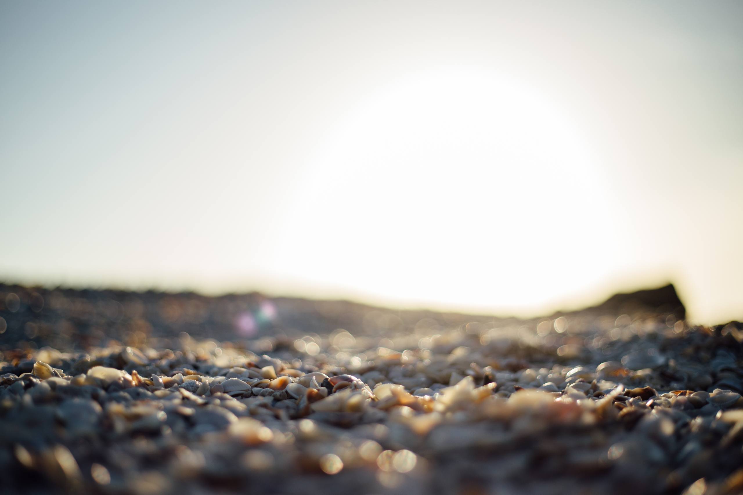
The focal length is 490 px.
(1) How far away from the viewer does the seashell near (250, 431) sit? (Unit: meters) Leave out the unit.
Solution: 0.204
